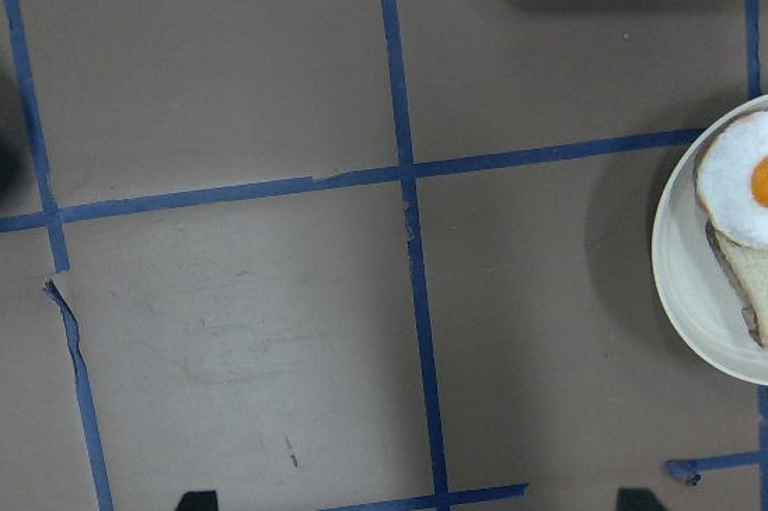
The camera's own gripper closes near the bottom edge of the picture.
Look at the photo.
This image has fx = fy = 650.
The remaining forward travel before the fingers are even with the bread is 11.2 inches.
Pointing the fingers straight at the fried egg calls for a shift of 9.4 inches to the right and 3.1 inches up.
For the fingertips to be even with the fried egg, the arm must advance 10.7 inches.
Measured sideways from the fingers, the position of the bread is 10.2 inches to the right.
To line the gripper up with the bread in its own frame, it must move 0.9 inches up.
